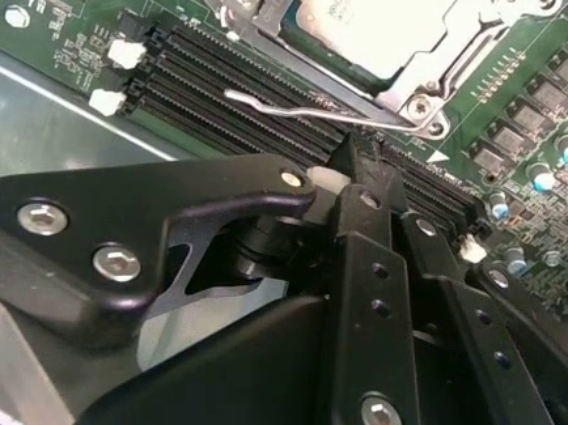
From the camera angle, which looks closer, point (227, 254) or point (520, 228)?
point (227, 254)

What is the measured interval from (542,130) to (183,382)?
16.6cm

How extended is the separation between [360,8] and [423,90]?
37 millimetres

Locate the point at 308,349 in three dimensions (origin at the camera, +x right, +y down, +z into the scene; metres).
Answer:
(0.004, 0.020, 0.077)

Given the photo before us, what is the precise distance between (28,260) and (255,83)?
0.13 m

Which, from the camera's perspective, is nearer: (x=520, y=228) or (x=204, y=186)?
(x=204, y=186)

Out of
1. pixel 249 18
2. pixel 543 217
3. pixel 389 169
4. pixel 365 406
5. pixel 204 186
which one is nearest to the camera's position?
pixel 365 406

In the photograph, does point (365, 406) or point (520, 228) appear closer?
point (365, 406)

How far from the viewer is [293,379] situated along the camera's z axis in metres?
0.07

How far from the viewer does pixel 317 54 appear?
0.572 feet

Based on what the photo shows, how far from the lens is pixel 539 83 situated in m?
0.17

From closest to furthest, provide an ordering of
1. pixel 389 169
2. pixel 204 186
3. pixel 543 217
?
pixel 204 186 < pixel 389 169 < pixel 543 217

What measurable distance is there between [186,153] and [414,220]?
11.2 cm

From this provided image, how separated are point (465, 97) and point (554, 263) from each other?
9.1 centimetres

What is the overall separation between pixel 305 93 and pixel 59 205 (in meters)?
0.12

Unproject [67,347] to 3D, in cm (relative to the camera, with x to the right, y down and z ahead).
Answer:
(-2.8, 1.7, 7.0)

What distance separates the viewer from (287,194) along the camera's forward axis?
106 mm

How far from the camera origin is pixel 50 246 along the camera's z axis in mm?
70

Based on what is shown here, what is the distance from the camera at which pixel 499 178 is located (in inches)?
7.78

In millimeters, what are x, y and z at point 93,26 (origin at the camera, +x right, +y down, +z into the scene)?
(-66, -65, 183)

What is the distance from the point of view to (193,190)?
0.305 feet

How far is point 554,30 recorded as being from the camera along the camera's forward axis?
0.16 meters

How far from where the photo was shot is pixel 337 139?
196mm
